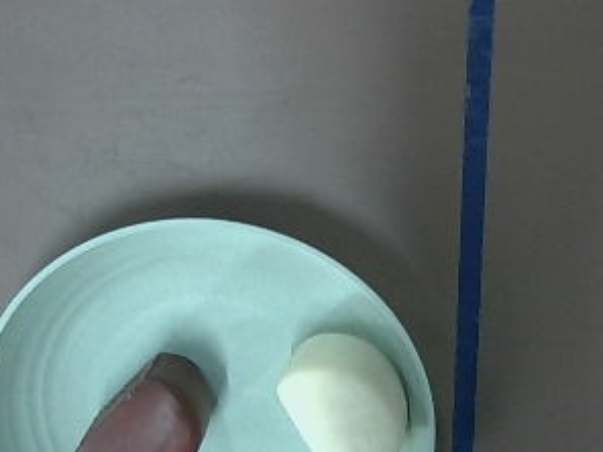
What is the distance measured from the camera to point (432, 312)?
415 millimetres

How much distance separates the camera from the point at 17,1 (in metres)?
0.380

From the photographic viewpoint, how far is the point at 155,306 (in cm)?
41.5

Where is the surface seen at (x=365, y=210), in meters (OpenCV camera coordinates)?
(0.027, -0.007, 0.401)

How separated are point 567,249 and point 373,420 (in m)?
0.111

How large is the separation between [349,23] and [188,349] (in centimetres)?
15.9

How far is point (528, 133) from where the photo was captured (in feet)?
1.268

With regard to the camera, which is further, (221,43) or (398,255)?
(398,255)

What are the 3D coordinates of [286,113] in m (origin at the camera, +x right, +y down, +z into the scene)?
(-0.006, -0.047, 0.389)

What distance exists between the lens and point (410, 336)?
419 millimetres

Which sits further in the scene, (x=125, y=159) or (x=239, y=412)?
(x=239, y=412)

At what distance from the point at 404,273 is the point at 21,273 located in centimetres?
16.8

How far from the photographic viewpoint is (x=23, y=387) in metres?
0.424

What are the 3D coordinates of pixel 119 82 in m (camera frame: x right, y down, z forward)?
(-0.075, -0.059, 0.388)

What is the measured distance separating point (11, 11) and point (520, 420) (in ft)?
0.927

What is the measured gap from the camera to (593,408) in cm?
42.5

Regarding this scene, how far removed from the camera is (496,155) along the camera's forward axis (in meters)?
0.390

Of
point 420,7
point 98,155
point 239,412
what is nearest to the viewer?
point 420,7

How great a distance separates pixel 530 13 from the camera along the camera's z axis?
371mm

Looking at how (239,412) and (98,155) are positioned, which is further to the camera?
(239,412)

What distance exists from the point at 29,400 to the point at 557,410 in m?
0.239

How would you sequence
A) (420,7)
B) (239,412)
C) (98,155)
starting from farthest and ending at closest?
(239,412) > (98,155) > (420,7)
